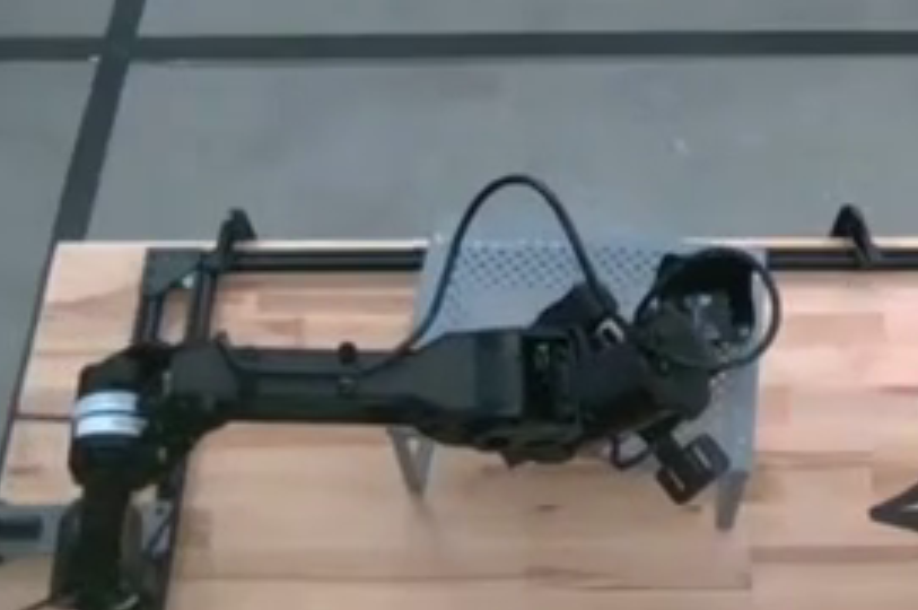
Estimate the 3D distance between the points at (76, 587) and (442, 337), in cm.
45.2
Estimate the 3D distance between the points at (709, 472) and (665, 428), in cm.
5.4
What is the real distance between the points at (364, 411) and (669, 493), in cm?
24.7
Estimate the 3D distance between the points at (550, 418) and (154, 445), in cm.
25.3
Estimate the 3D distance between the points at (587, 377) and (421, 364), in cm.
10.7
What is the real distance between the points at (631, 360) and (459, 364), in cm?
11.1
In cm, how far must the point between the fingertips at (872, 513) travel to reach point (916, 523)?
3.2
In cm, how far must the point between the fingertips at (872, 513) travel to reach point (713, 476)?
12.3
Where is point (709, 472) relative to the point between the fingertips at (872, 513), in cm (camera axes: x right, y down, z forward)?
-12.2, -3.1, -1.1
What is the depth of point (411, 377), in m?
0.687
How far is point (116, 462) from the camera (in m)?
0.682
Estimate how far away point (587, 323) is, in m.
0.828
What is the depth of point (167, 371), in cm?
67.3
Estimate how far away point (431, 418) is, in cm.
67.7
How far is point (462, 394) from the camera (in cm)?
68.1
